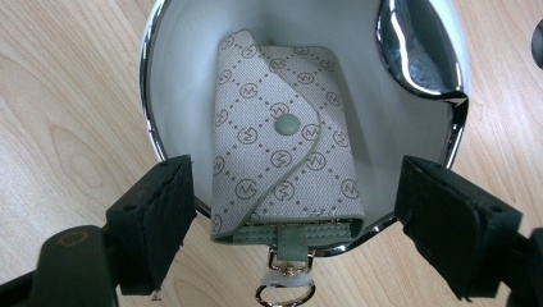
What's the distance from my viewpoint to point (x=324, y=202)? Reply in plain English.

Close to 10.8 centimeters.

how far between the pouch at (x=282, y=140) and the white bowl at (x=186, y=58)
Reply in plain English.

Around 6.6 centimeters.

Checking: how far is the pouch at (x=282, y=140) from my camera right now? Reply in plain English.

About 11.6 centimeters.

Which one is deeper in the image, the white bowl at (x=186, y=58) or point (x=416, y=279)? Reply in plain English.

Point (x=416, y=279) is the farther one.

Who's closer to the camera, point (x=242, y=292) or point (x=190, y=87)? Reply in plain English.

Point (x=190, y=87) sits closer.

